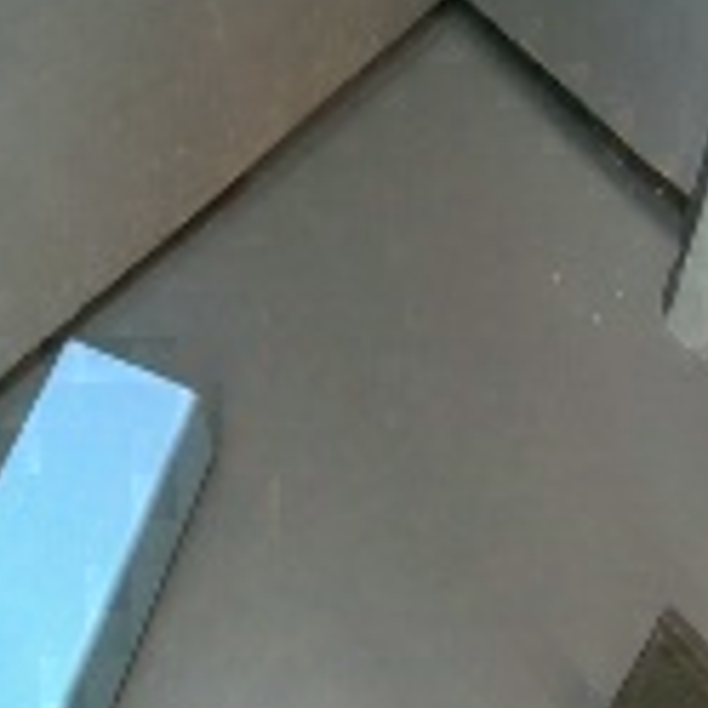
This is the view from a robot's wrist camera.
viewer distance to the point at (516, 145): 37 cm.
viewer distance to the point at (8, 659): 26 cm.
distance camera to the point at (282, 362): 33 cm.
